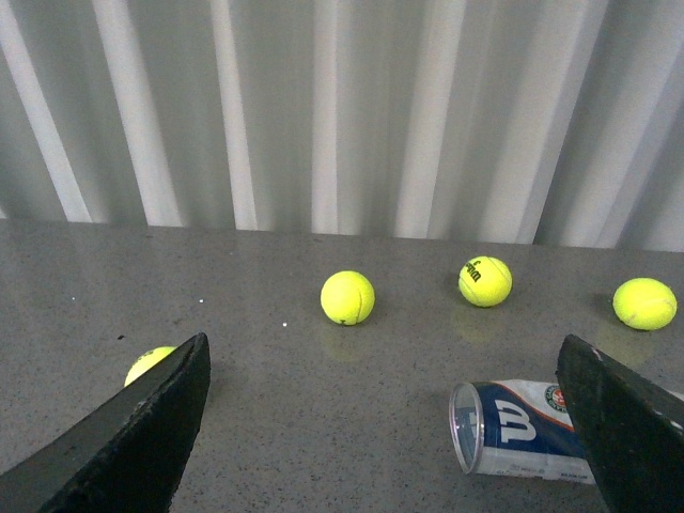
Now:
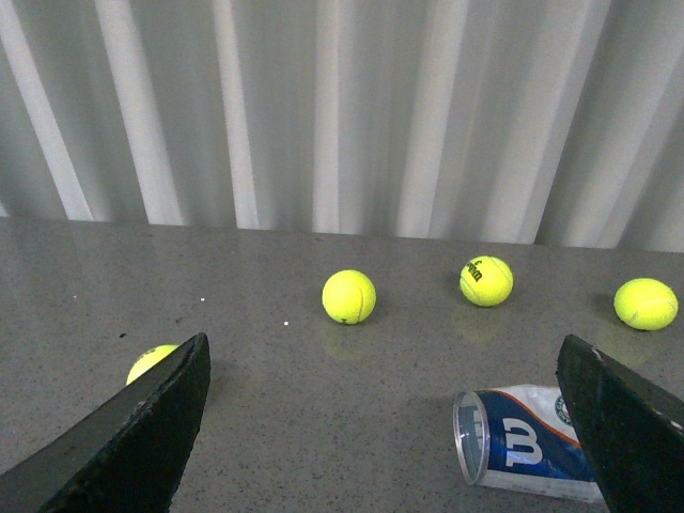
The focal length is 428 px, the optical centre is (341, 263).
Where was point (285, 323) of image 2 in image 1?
[284, 324]
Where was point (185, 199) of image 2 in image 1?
[184, 200]
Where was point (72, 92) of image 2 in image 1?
[70, 94]
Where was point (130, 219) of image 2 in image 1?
[129, 221]
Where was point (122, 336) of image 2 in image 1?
[120, 338]
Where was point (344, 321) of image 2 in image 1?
[343, 322]
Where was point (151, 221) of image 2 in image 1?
[149, 223]
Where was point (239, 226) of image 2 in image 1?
[238, 227]
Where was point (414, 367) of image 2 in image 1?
[412, 367]
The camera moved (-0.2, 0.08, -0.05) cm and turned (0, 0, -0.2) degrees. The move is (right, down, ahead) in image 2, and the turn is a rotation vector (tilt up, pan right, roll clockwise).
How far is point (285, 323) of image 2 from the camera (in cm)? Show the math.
Match in image 1: (284, 324)
Lens distortion: small
Without the rotation = (284, 324) rotated by (0, 0, 0.2) degrees = (284, 324)
Parallax in x = 284 − 285 = -1 px, too small to triangulate
Depth by eye ≈ 53.9 cm
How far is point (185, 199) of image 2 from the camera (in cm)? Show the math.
Match in image 1: (184, 200)
Lens distortion: small
Without the rotation = (184, 200) rotated by (0, 0, 0.2) degrees = (184, 199)
Parallax in x = 184 − 185 = -1 px, too small to triangulate
Depth by eye ≈ 73.6 cm
